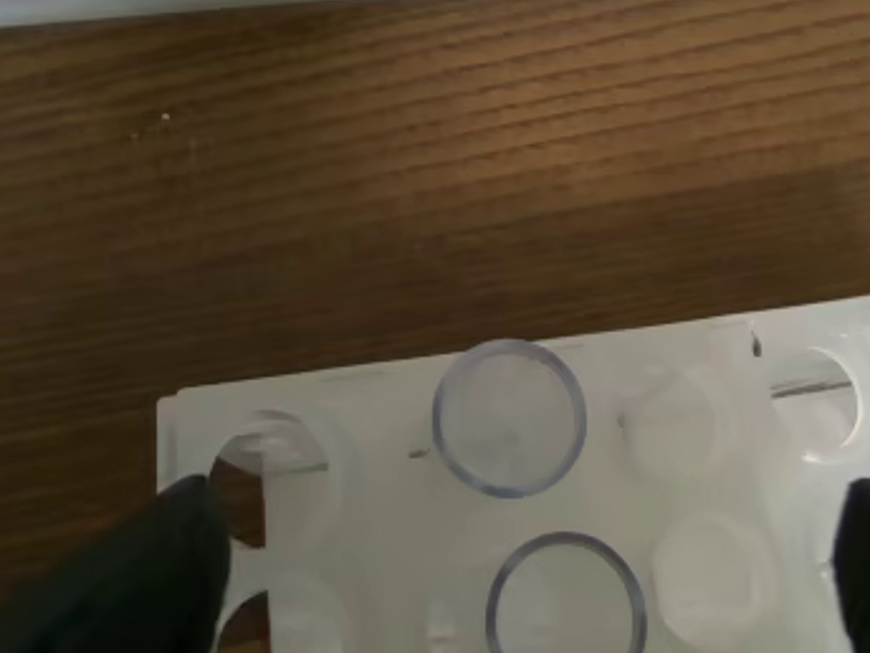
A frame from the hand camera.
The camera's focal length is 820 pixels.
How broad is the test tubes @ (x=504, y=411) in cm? 2.4 cm
